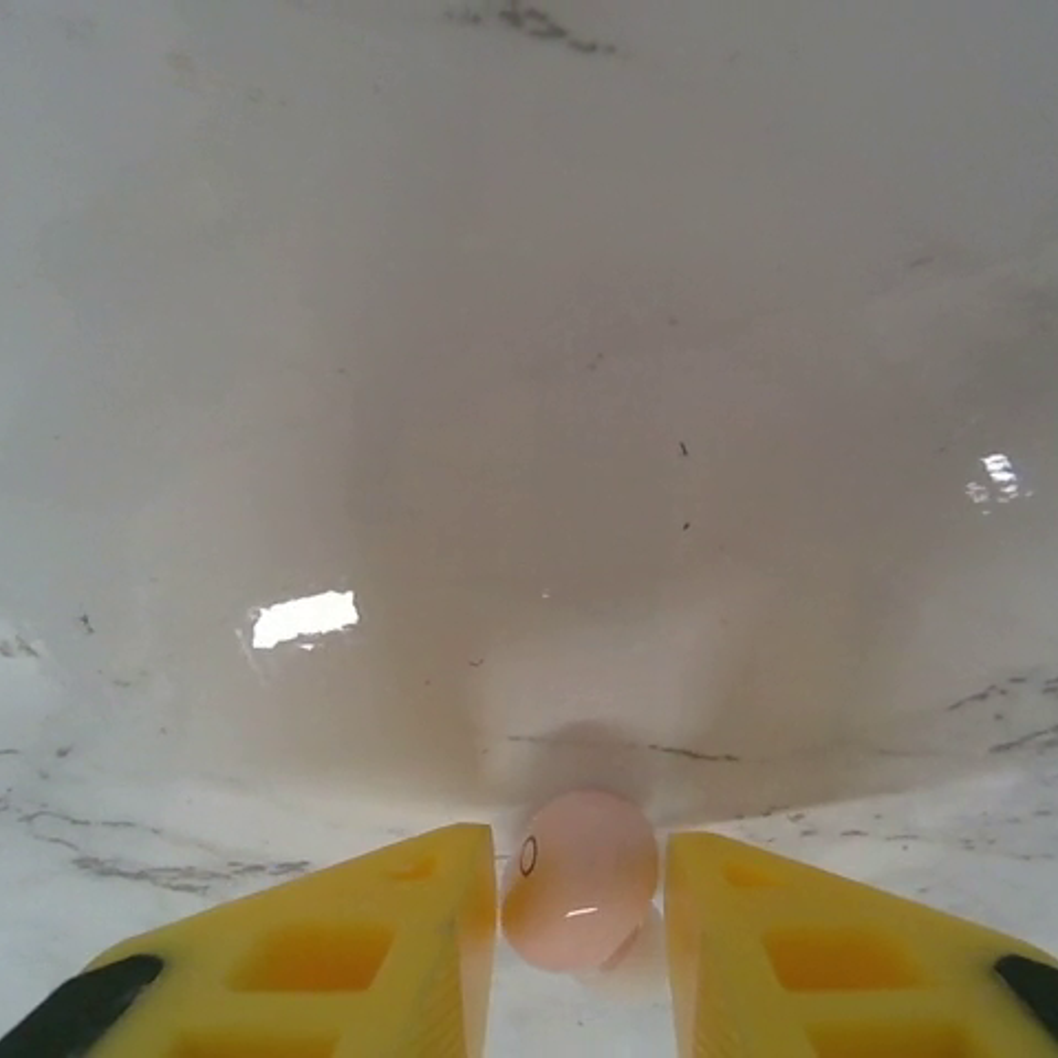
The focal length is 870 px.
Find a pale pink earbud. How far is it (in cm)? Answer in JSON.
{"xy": [578, 880], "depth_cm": 9.0}
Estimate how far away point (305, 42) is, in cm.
6.2
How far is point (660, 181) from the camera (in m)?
0.07
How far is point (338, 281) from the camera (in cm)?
7.0
